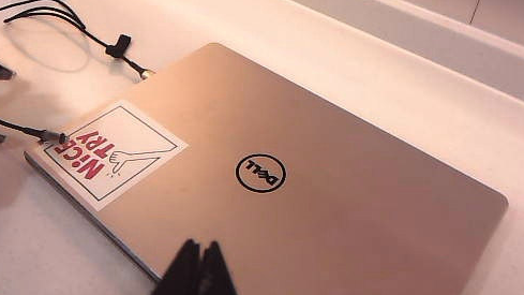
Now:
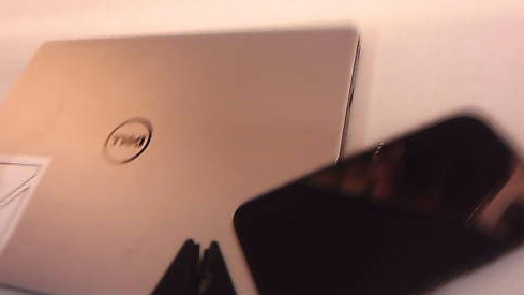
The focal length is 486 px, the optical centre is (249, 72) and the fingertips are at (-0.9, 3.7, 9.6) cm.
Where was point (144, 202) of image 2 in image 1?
[257, 235]
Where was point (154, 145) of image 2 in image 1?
[283, 191]
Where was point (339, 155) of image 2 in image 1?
out of view
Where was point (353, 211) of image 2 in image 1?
out of view
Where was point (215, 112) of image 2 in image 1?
[349, 197]
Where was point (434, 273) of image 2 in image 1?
out of view
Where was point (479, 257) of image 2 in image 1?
out of view
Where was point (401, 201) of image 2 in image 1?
out of view
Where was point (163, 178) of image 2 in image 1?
[282, 225]
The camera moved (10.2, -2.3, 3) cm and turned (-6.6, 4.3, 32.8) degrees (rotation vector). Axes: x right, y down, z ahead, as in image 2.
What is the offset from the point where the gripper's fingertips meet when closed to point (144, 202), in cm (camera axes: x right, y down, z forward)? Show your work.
In image 1: (257, 235)
Lens distortion: small
Corrected for the turn = (257, 235) rotated by (6.6, -4.3, -32.8) degrees = (292, 158)
Shift in x = 292 − 144 = 148 px
Pixels from centre = 292 − 249 = 43 px
Depth = (focal length × move right − pixels from centre × move ahead) / shift = (486 × 10.2 − 43 × 3) / 148 = (4957.2 − 129) / 148 = 4828.2 / 148 = 32.6 cm
Right of the camera = (x − centre x) × depth / focal length = (144 − 249) × 32.6 / 486 = -7.0 cm
Down from the camera = (y − centre y) × depth / focal length = (202 − 72) × 32.6 / 486 = 8.7 cm
Offset = (right, down, depth) − fingertips = (-7.0, 8.7, 32.6) − (-0.9, 3.7, 9.6) = (-6.1, 5.0, 23.0) cm
Between the fingers? no
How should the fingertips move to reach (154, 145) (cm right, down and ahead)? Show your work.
In image 1: (283, 191)
Lens distortion: small
Corrected for the turn = (283, 191) rotated by (6.6, -4.3, -32.8) degrees = (290, 109)
Shift in x = 290 − 154 = 136 px
Pixels from centre = 290 − 249 = 41 px
Depth = (focal length × move right − pixels from centre × move ahead) / shift = (486 × 10.2 − 41 × 3) / 136 = (4957.2 − 123) / 136 = 4834.2 / 136 = 35.5 cm
Right of the camera = (x − centre x) × depth / focal length = (154 − 249) × 35.5 / 486 = -6.9 cm
Down from the camera = (y − centre y) × depth / focal length = (145 − 72) × 35.5 / 486 = 5.3 cm
Offset = (right, down, depth) − fingertips = (-6.9, 5.3, 35.5) − (-0.9, 3.7, 9.6) = (-6.0, 1.6, 25.9) cm
Between the fingers? no
